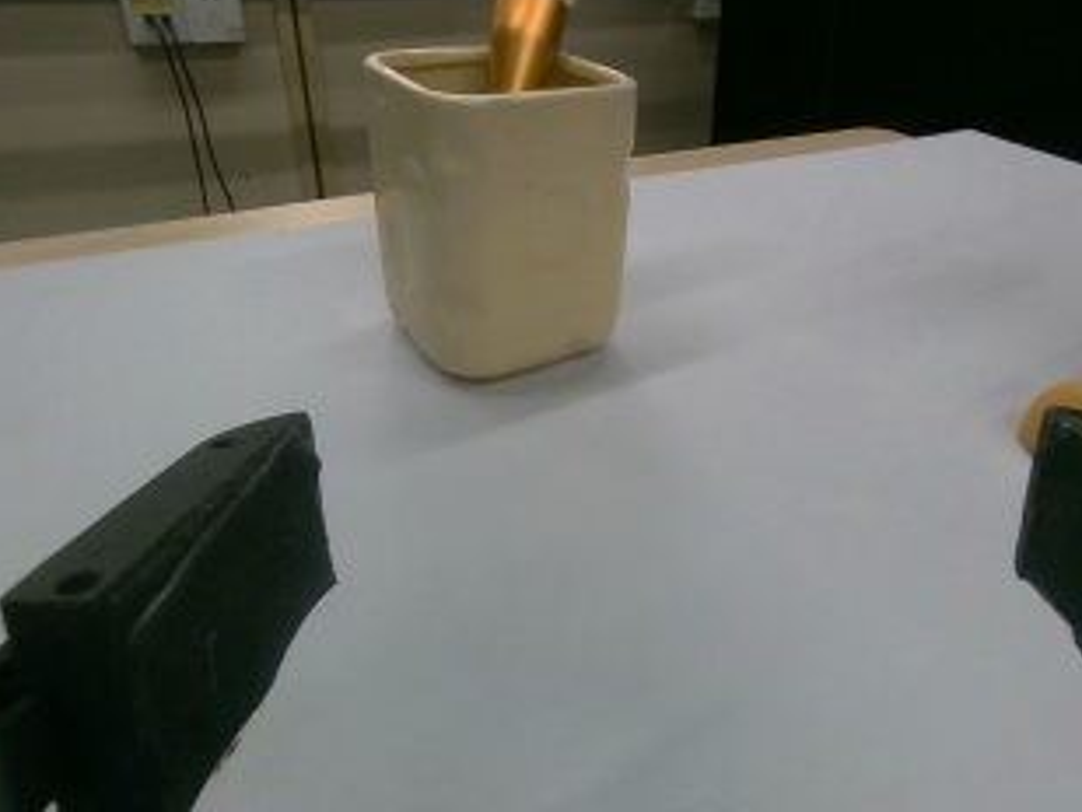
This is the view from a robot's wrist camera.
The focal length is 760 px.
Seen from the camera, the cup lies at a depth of 25.7cm.
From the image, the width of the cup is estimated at 9.3cm.
